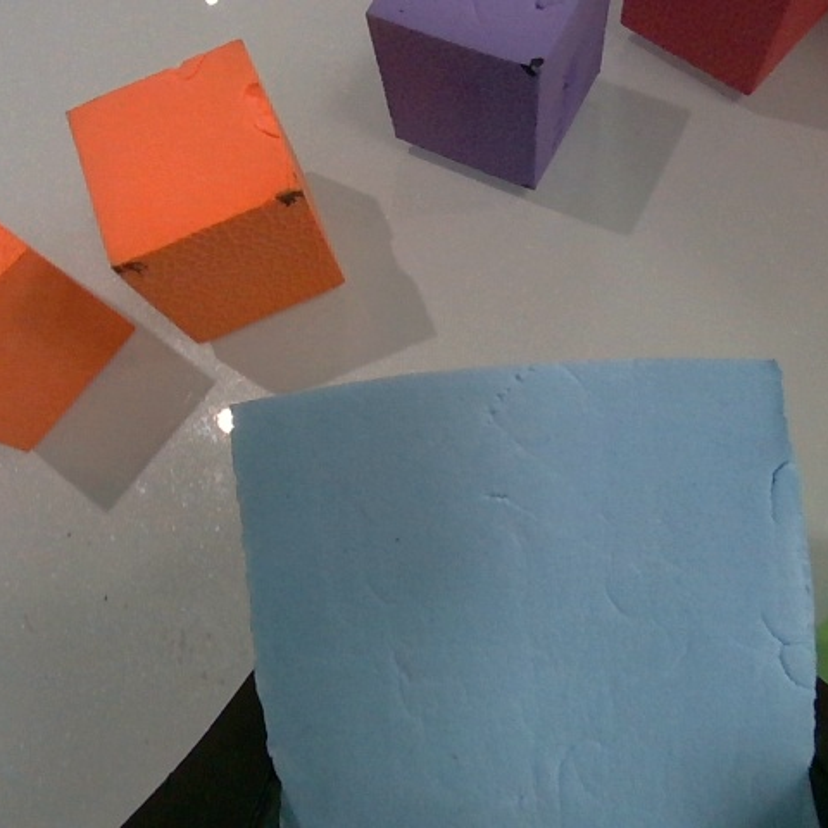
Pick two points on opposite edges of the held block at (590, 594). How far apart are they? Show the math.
Real size ≈ 5.6 cm
Edges: (250, 598), (811, 593)
Size in pixels = √((811 - 250)² + (598 - 593)²) = 561 px
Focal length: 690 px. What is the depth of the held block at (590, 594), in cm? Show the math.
Distance = focal length · real size / size in pixels = 690 · 5.6 / 561 = 6.9 cm
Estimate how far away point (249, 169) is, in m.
0.194
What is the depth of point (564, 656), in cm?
6.5
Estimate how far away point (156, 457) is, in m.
0.242
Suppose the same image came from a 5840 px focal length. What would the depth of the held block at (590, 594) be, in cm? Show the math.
Distance = focal length · real size / size in pixels = 5840 · 5.6 / 561 = 58.3 cm
